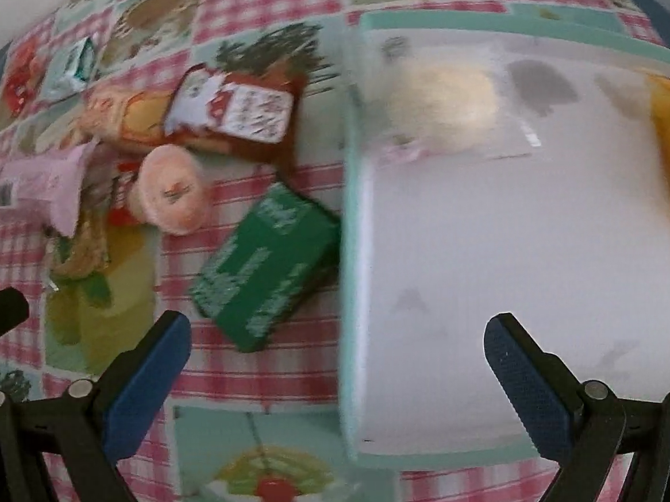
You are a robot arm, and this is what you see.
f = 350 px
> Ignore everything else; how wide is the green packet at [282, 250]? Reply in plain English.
Around 43 mm across.
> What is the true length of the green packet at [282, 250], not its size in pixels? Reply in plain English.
Roughly 69 mm at its longest.
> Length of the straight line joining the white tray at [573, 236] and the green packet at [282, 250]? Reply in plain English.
Roughly 143 mm.
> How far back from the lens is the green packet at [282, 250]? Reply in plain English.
About 149 mm from the camera.
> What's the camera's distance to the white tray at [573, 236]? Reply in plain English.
I'd say 150 mm.
